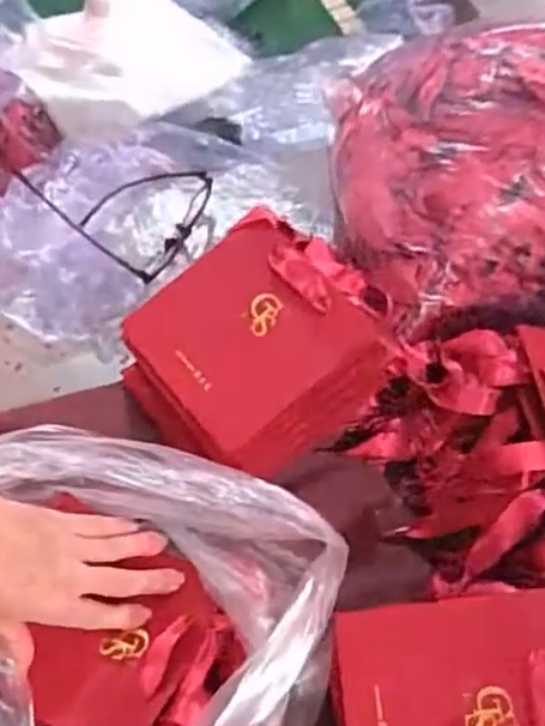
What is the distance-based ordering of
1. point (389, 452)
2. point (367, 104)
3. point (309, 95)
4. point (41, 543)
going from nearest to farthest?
1. point (41, 543)
2. point (389, 452)
3. point (367, 104)
4. point (309, 95)

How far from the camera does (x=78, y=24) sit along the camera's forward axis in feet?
3.949

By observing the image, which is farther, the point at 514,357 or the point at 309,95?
the point at 309,95

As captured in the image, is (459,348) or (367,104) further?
(367,104)

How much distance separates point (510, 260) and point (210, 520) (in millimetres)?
329

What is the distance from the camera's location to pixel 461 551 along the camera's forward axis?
1.827 ft

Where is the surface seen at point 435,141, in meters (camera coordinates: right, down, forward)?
(0.127, -0.166, 0.631)

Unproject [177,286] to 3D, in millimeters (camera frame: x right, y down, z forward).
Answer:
(-73, -53, 585)

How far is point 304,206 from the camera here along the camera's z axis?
756 millimetres

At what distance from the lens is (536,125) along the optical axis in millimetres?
612

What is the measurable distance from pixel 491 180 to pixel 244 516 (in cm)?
33.3

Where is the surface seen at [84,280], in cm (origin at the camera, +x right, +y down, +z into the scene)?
(-16.3, -6.5, 66.1)

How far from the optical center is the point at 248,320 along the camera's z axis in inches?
22.51

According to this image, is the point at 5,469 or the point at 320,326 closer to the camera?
the point at 5,469

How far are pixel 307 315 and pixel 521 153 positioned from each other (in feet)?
0.697

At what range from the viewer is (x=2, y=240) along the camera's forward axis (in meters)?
0.688

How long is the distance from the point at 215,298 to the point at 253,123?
507 millimetres

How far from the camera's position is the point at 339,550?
411mm

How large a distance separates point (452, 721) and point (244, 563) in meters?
0.166

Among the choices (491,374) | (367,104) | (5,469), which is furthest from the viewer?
(367,104)

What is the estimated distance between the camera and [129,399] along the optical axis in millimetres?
608

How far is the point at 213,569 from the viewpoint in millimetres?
487

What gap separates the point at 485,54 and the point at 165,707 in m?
0.551
